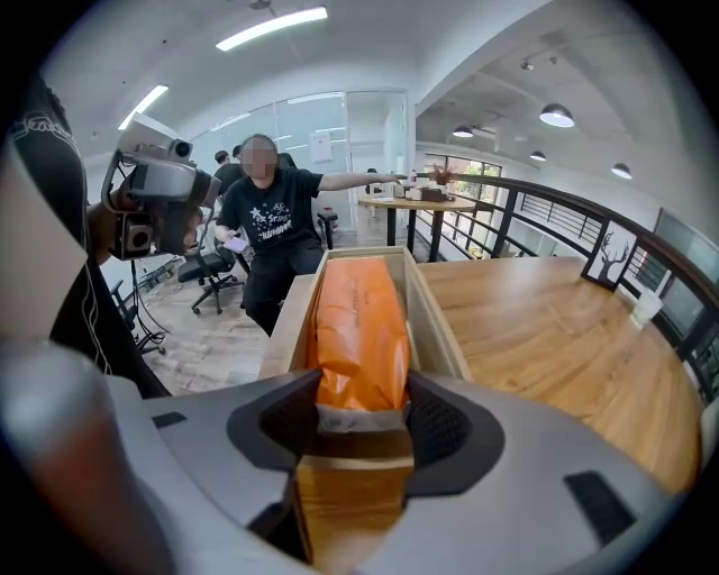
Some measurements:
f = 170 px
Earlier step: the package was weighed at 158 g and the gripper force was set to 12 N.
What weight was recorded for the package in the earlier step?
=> 158 g
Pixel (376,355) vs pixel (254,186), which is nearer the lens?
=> pixel (376,355)
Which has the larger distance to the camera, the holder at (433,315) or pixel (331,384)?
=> the holder at (433,315)
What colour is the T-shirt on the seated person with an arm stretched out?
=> Black with a white print
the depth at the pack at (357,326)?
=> 11 cm
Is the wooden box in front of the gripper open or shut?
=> The wooden box is open at the top.
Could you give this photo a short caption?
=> A gripper reaching into a box in an office
